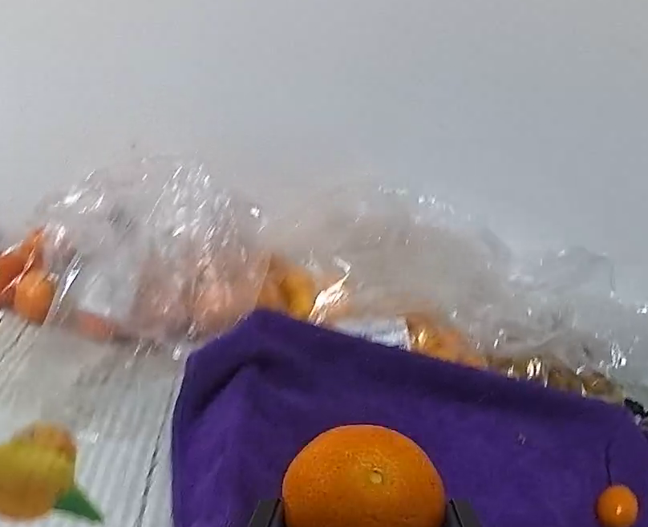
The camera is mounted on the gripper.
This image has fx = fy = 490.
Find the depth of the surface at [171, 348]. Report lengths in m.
Roughly 0.321 metres.
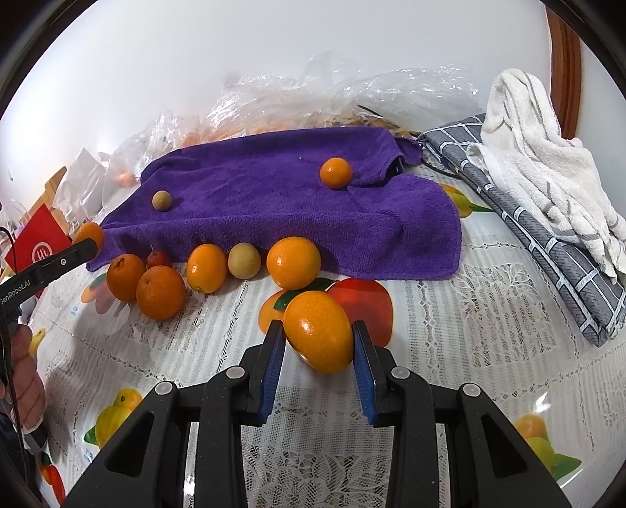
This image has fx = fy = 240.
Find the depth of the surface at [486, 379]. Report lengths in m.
Roughly 0.099 metres.
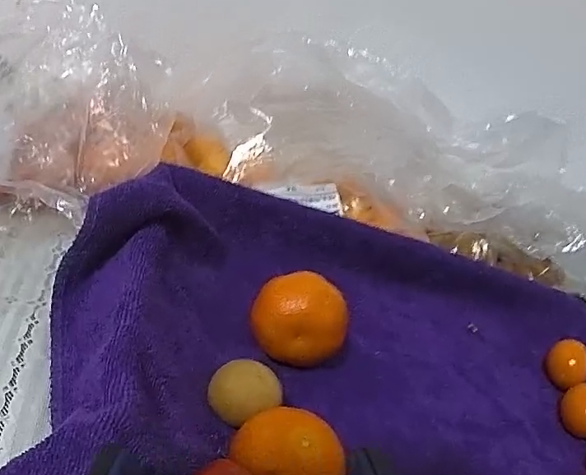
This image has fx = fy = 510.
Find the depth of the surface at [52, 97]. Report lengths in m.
Roughly 0.257 metres.
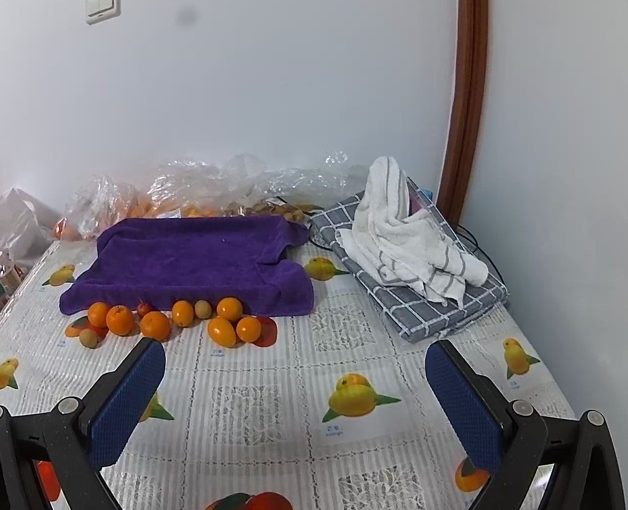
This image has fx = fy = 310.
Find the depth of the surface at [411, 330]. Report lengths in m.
Roughly 0.371 metres.
